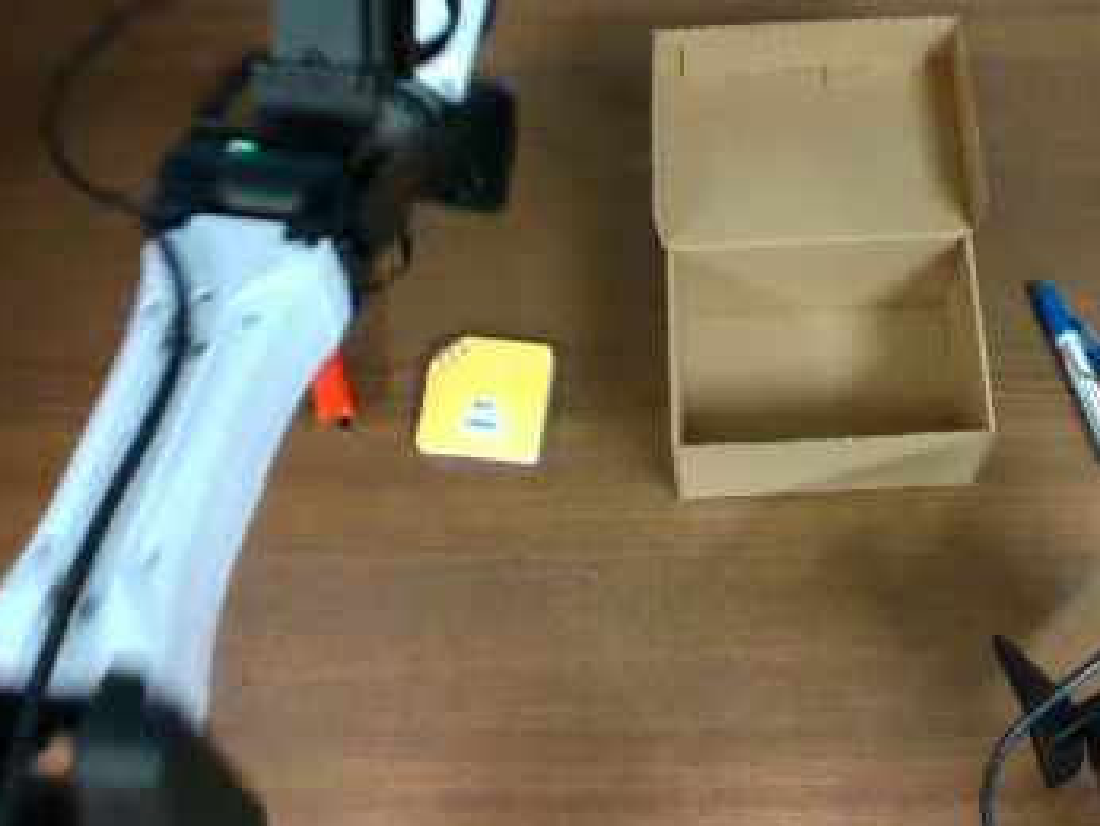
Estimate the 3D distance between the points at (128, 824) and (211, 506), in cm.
10.1
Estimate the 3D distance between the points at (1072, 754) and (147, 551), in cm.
46.4
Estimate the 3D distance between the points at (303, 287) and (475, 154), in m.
0.214
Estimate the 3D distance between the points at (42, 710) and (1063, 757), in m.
0.473
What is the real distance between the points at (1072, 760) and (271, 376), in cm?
44.2
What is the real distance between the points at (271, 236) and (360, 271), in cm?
5.2
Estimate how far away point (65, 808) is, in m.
0.460
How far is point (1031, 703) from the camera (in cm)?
72.2
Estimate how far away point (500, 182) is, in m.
0.722
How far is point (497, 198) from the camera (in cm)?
72.4
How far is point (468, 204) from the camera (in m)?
0.726
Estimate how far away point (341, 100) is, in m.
0.589
